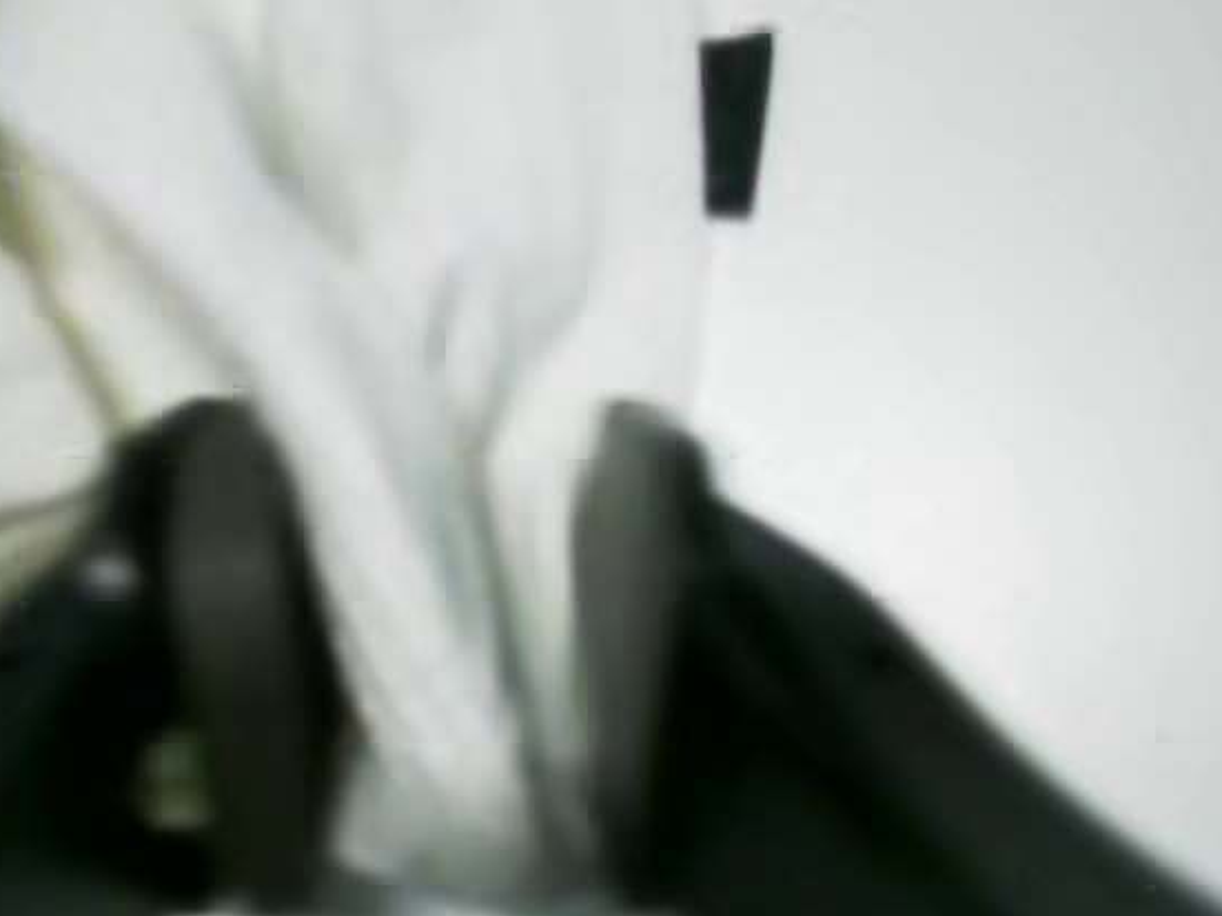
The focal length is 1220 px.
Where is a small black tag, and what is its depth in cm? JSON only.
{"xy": [737, 56], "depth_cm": 11.6}
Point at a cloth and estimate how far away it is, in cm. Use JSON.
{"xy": [85, 85], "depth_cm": 11.3}
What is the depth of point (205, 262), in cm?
10.8
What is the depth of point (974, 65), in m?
0.114
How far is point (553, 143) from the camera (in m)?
0.112
